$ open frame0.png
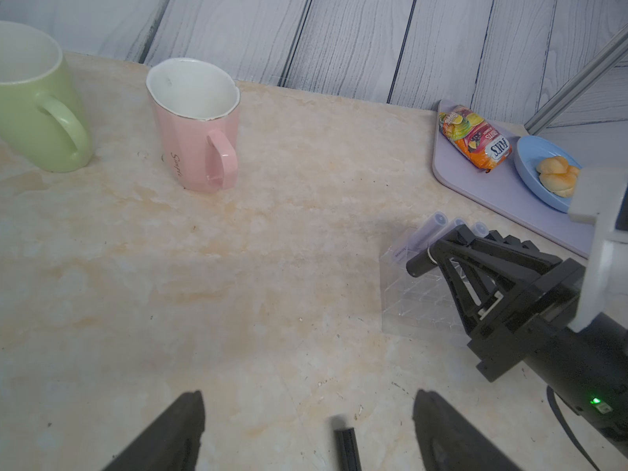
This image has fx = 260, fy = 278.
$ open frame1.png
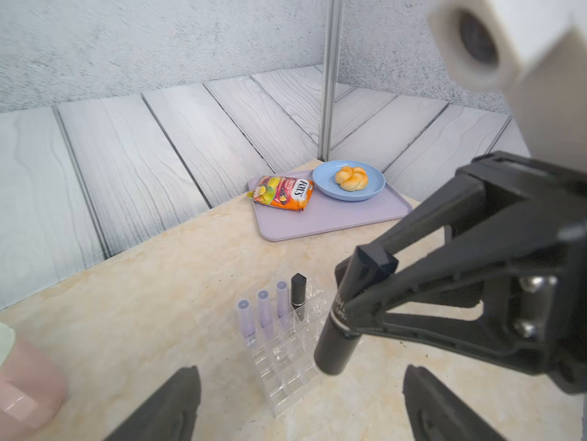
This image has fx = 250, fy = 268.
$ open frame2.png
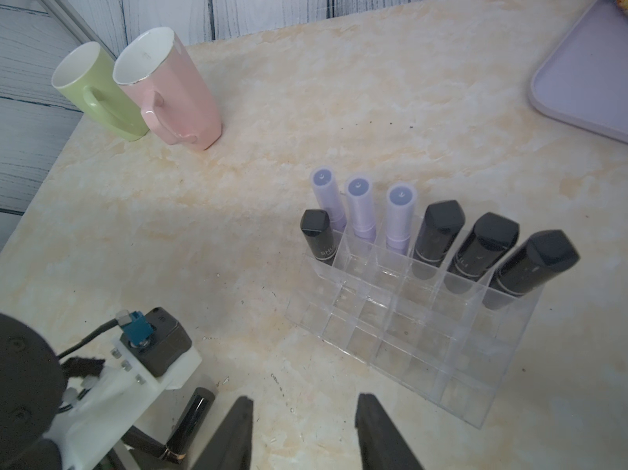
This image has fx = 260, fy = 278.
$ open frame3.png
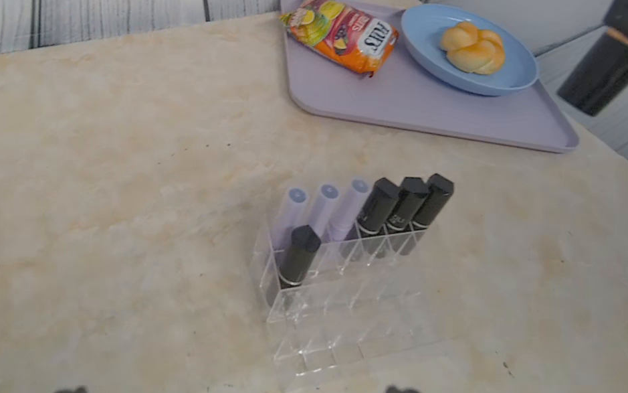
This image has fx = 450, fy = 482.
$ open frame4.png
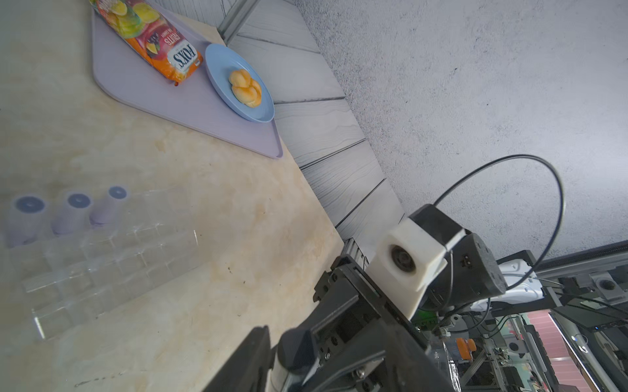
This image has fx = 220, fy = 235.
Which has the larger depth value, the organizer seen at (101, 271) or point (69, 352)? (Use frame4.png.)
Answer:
The more distant is the organizer seen at (101, 271).
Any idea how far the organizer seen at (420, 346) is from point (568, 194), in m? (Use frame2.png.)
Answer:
They're about 0.17 meters apart.
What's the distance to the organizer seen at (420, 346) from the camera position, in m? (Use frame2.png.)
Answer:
Somewhere near 0.21 meters.
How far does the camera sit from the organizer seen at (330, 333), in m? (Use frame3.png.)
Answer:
Depth: 0.37 meters.
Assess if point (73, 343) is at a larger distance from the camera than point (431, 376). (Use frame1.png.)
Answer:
Yep.
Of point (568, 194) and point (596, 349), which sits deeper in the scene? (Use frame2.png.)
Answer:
Point (568, 194) is more distant.
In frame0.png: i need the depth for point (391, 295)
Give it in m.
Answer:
It's roughly 0.33 meters from the lens.
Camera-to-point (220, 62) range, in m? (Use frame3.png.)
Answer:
Depth: 0.53 meters.
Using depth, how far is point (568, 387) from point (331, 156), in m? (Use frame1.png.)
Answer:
Estimated: 0.83 meters.
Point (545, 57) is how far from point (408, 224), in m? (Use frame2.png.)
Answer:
Looks like 0.26 meters.
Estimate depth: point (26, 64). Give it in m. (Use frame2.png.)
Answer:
0.46 meters from the camera.
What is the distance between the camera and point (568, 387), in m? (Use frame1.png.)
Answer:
I'd estimate 0.08 meters.
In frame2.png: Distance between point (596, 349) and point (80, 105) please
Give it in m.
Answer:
roughly 0.58 meters
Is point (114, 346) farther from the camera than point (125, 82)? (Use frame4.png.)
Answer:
Nope.
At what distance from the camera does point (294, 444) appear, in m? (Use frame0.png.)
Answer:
The depth is 0.22 meters.
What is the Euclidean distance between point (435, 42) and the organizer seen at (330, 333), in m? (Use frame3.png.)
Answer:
Around 0.47 meters, point to point.
